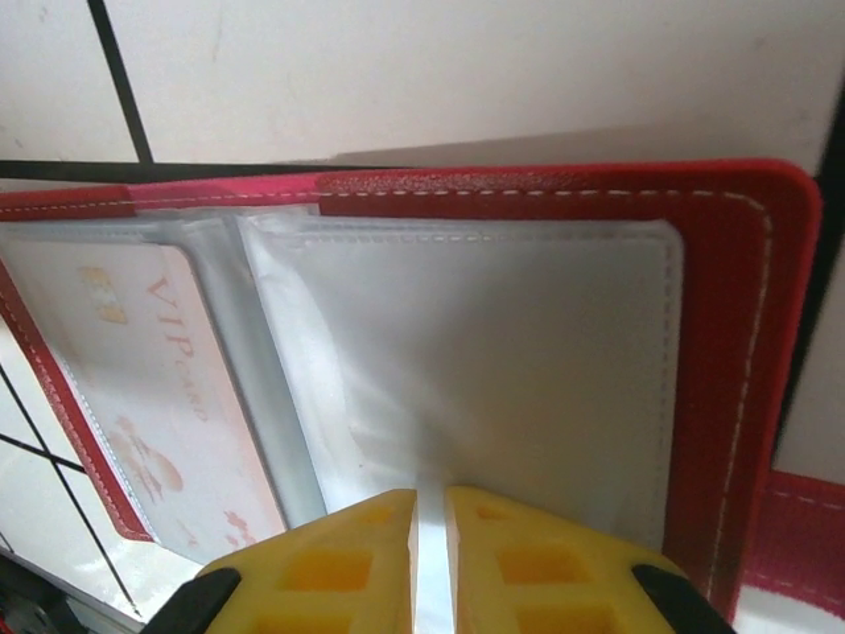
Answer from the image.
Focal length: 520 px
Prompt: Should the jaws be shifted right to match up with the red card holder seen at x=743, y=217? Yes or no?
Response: Yes

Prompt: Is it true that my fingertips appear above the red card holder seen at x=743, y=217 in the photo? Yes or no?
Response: No

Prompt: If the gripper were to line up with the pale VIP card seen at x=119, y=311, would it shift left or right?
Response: Left

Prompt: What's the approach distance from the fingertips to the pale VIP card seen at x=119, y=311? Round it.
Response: 2 cm

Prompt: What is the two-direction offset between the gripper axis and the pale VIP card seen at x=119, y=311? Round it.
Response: Left: 6 cm, up: 3 cm

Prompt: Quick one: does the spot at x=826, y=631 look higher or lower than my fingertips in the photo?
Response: Lower

